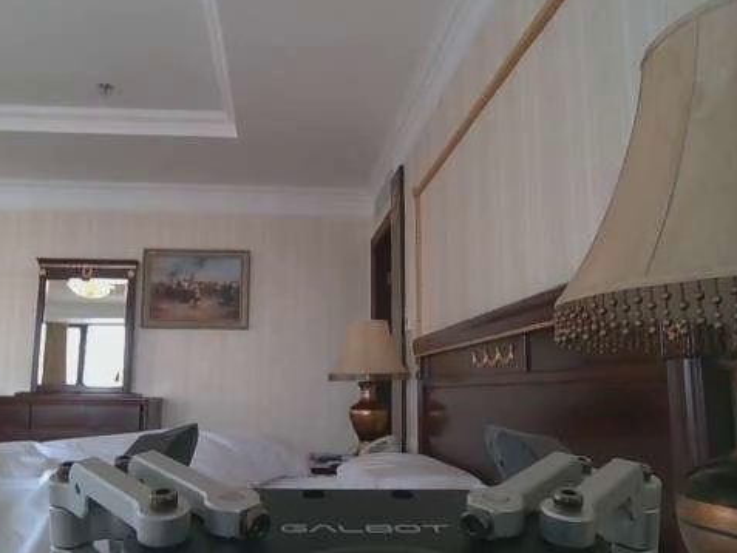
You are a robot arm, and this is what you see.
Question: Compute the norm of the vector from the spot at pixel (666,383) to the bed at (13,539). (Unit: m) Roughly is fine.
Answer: Somewhere around 1.1m.

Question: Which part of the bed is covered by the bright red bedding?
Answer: The bedding is white, not red.

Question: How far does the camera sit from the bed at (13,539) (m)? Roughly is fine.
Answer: I'd estimate 1.0m.

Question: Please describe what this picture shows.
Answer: The picture shows a bedroom with a bed, a dark wooden headboard, fringed lighting, a mirror and a framed painting, viewed from behind a gripper marked "GALBOT".

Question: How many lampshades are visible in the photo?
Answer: There are two lampshades visible.

